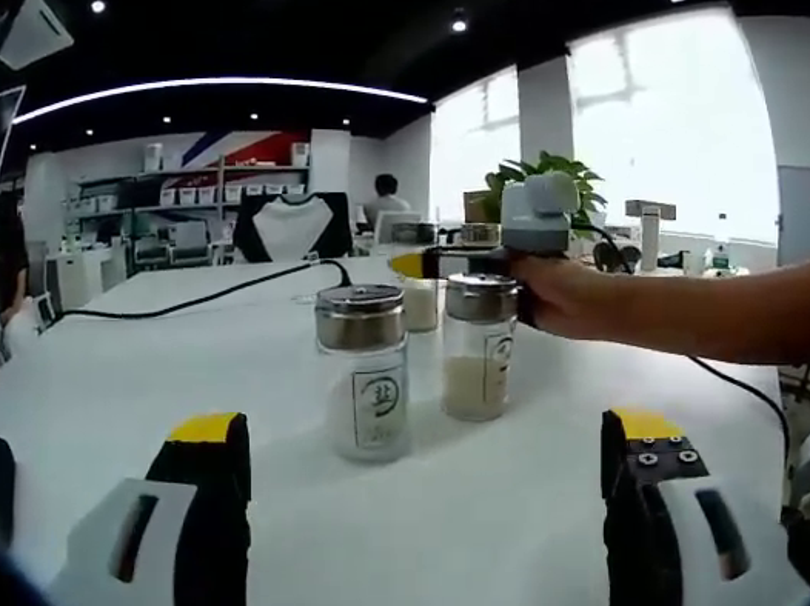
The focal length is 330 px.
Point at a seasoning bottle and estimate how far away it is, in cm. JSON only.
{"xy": [481, 300], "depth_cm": 18.3}
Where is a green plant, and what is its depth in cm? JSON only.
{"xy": [512, 169], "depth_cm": 96.1}
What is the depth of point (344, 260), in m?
1.062
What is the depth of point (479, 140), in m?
3.520
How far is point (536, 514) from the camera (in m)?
0.110
